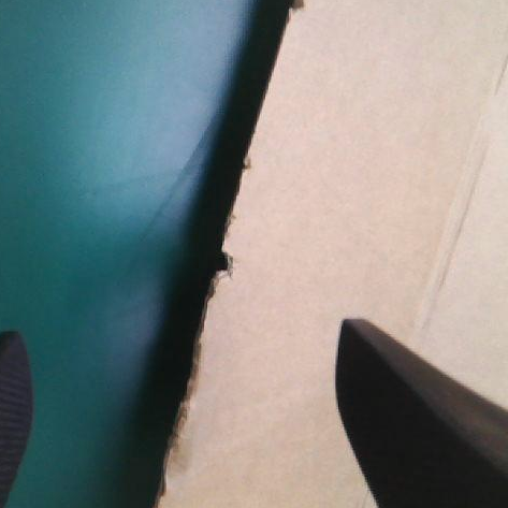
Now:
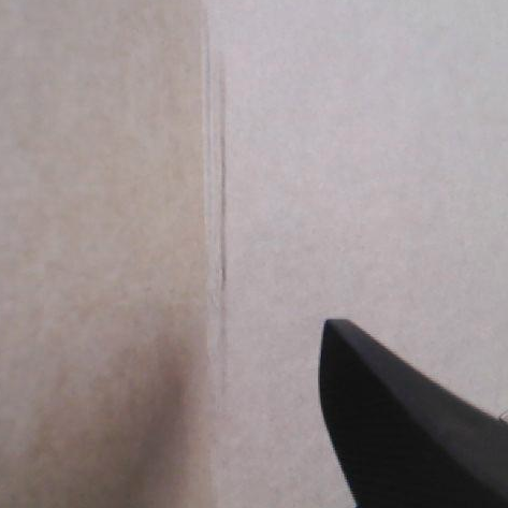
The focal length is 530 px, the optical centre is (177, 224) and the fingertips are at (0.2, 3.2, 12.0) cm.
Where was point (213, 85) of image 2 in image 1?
[476, 153]
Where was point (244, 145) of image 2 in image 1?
[485, 199]
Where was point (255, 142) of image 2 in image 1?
[492, 200]
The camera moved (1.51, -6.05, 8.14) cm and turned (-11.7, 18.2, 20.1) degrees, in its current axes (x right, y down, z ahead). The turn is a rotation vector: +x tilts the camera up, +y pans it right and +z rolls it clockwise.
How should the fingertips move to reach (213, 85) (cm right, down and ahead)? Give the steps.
In image 1: (476, 153)
Lens distortion: small
Without the rotation = (476, 153) rotated by (11.7, -18.2, -20.1) degrees = (239, -14)
Disparity in y = -14 - 85 = -99 px
Pixels from centre = -14 - 224 = -238 px
Depth = (focal length × move down - pixels from centre × move ahead) / disparity = (530 × (-6.05) - (-238) × 8.14) / (-99) = (-3206.5 - (-1937.32)) / (-99) = -1269.18 / (-99) = 12.8 cm
Right of the camera = (x - centre x) × depth / focal length = (213 - 177) × 12.8 / 530 = 0.9 cm
Down from the camera = (y - centre y) × depth / focal length = (85 - 224) × 12.8 / 530 = -3.4 cm
From the fingertips = (right, down, depth) - fingertips = (0.9, -3.4, 12.8) - (0.2, 3.2, 12.0) = (0.7, -6.6, 0.8) cm
Between the fingers? no
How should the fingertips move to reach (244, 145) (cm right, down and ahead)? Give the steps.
In image 1: (485, 199)
Lens distortion: small
Without the rotation = (485, 199) rotated by (11.7, -18.2, -20.1) degrees = (258, 28)
Disparity in y = 28 - 145 = -117 px
Pixels from centre = 28 - 224 = -196 px
Depth = (focal length × move down - pixels from centre × move ahead) / disparity = (530 × (-6.05) - (-196) × 8.14) / (-117) = (-3206.5 - (-1595.44)) / (-117) = -1611.06 / (-117) = 13.8 cm
Right of the camera = (x - centre x) × depth / focal length = (244 - 177) × 13.8 / 530 = 1.7 cm
Down from the camera = (y - centre y) × depth / focal length = (145 - 224) × 13.8 / 530 = -2.1 cm
From the fingertips = (right, down, depth) - fingertips = (1.7, -2.1, 13.8) - (0.2, 3.2, 12.0) = (1.5, -5.3, 1.8) cm
Between the fingers? no
